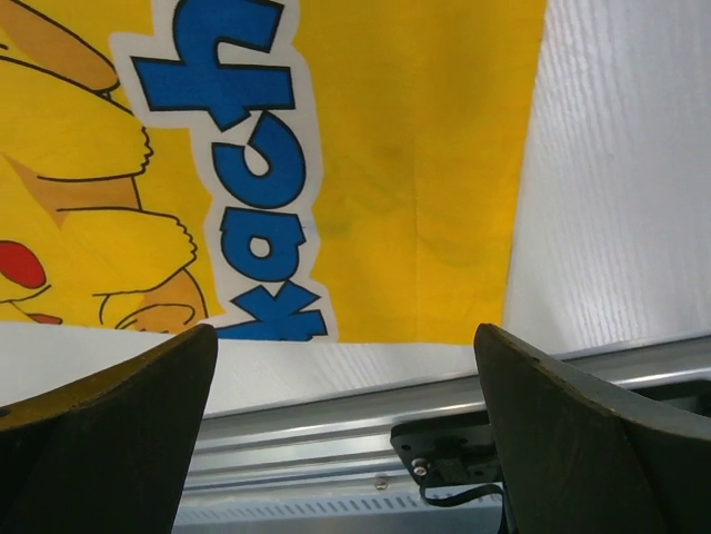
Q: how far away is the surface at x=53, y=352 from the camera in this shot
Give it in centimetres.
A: 31.1cm
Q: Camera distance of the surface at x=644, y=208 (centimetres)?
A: 18.7cm
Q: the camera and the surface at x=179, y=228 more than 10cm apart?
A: yes
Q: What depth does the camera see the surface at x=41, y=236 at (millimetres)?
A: 243mm
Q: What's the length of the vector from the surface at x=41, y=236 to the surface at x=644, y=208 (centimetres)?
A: 30.8cm
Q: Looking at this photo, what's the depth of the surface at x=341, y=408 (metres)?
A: 0.309m
